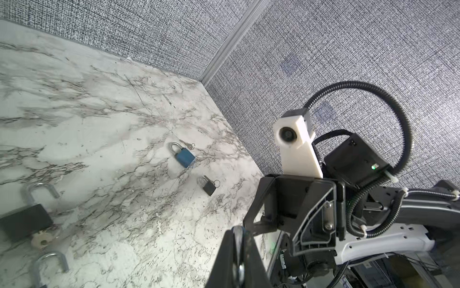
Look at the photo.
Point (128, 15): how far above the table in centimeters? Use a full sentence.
Point (128, 15) is 9.4 cm above the table.
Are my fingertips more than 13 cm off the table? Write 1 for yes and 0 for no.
1.
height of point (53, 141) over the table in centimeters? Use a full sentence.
Measured up from the table, point (53, 141) is at 0.0 cm.
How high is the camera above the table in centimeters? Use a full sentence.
The lens's height over the table is 30.6 cm.
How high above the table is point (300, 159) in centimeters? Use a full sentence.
Point (300, 159) is 26.2 cm above the table.
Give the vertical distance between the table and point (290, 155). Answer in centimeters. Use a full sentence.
Point (290, 155) is 25.4 cm above the table.
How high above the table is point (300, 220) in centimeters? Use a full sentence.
Relative to the table, the height of point (300, 220) is 24.5 cm.
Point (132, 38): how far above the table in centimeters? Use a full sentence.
Point (132, 38) is 4.0 cm above the table.
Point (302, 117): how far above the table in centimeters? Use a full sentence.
Point (302, 117) is 29.4 cm above the table.
